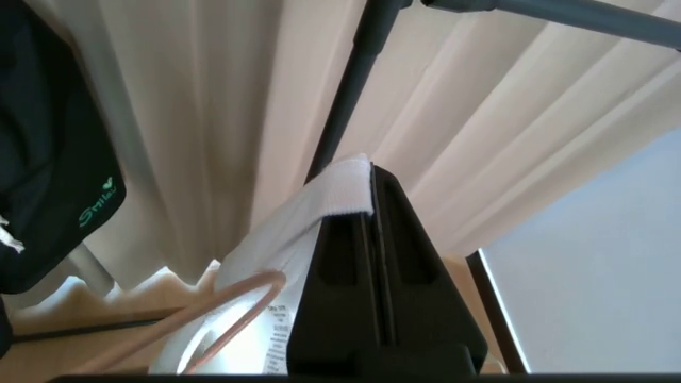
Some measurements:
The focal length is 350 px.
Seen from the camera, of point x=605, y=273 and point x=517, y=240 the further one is point x=517, y=240.
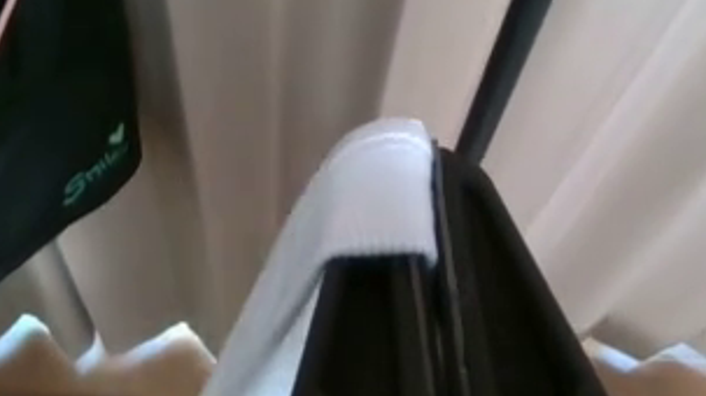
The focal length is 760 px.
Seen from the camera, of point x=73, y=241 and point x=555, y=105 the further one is point x=73, y=241.
